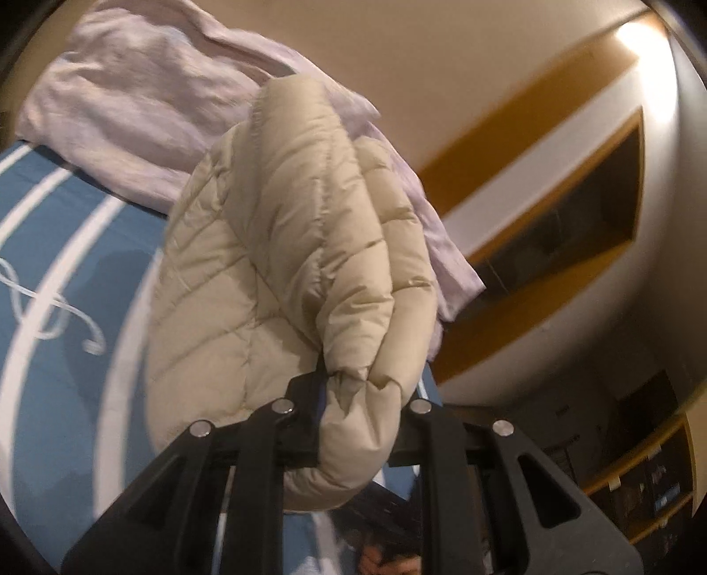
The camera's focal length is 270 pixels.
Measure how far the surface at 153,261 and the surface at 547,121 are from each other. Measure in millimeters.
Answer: About 926 millimeters.
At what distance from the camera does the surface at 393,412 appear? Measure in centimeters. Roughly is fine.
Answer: About 7 centimeters.
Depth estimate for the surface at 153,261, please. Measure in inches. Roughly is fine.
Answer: About 12 inches.
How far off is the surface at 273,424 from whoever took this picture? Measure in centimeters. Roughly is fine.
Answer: About 6 centimeters.
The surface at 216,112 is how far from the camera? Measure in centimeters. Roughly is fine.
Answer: About 30 centimeters.
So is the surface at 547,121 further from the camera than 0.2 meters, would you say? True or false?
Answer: True.
